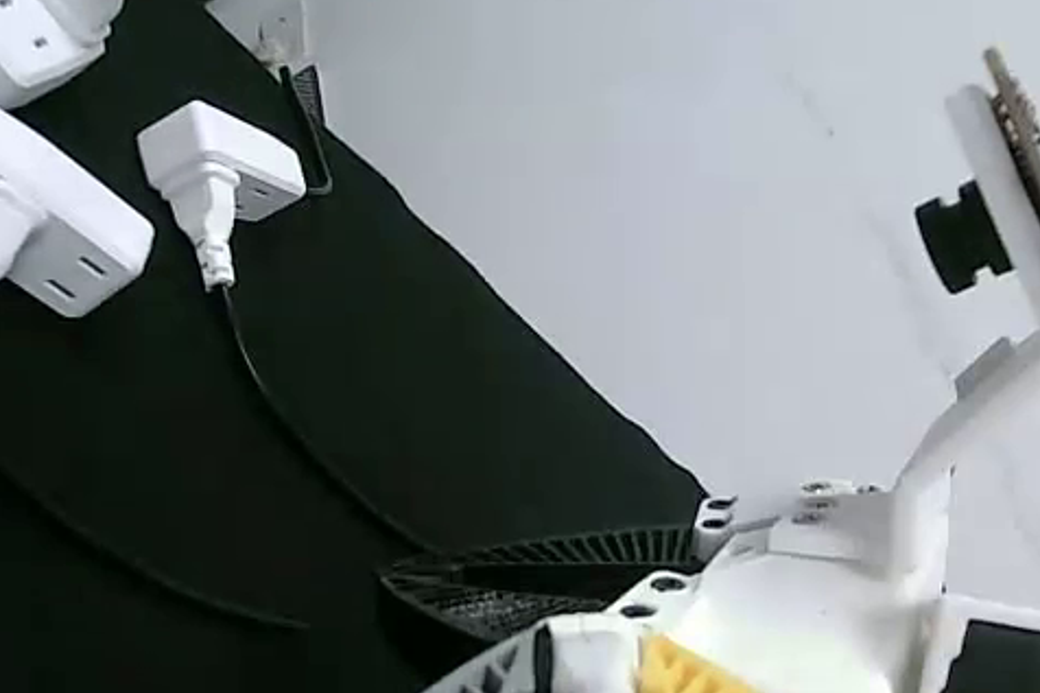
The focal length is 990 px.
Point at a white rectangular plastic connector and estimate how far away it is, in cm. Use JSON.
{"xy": [195, 136], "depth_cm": 34.1}
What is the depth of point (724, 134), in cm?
76.1
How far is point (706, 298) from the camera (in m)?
0.762
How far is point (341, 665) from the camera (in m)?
0.322
